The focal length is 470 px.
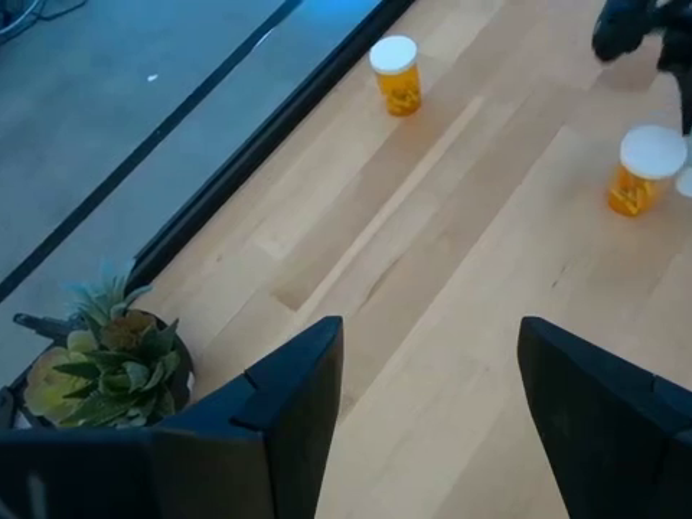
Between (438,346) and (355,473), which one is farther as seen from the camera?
(438,346)

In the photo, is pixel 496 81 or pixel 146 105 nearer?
pixel 496 81

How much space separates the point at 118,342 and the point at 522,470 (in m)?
0.298

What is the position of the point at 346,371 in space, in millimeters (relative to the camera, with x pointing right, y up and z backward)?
(1, -92, -387)

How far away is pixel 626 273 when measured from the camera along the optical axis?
35.9cm

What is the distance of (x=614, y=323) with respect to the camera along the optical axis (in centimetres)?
34.5

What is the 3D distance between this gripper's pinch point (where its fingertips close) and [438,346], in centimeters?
27.8

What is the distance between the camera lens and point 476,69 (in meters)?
0.492

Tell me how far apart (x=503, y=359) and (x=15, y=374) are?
1719mm

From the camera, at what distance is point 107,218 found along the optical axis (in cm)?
178.3

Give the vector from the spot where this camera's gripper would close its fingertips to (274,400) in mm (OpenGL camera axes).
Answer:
(-30, -1, 39)

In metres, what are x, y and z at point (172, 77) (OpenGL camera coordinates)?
(-0.739, 0.781, -2.067)

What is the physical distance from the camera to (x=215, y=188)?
49.4 cm

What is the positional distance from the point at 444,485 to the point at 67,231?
185.8cm

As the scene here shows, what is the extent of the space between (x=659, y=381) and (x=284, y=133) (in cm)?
48.6

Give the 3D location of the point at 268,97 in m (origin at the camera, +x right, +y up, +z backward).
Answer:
(-0.298, 0.635, -1.862)

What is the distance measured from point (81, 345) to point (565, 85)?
0.487 m

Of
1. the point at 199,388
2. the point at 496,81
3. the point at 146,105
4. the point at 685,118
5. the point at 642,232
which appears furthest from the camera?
the point at 146,105

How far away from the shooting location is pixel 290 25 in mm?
2035

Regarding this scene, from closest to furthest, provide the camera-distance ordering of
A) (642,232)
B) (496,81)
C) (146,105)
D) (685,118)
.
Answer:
(685,118) → (642,232) → (496,81) → (146,105)

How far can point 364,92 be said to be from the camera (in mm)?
518

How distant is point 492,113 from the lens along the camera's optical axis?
461mm

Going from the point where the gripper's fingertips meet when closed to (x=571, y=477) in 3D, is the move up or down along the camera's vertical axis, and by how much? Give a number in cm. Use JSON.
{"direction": "down", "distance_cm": 1.9}

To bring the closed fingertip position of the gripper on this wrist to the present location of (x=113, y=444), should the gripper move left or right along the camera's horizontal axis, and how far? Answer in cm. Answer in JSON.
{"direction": "left", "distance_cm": 3.8}

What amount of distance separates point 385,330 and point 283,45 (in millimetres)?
1877

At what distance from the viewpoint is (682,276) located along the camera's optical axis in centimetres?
34.6

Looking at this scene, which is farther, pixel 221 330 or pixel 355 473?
pixel 221 330
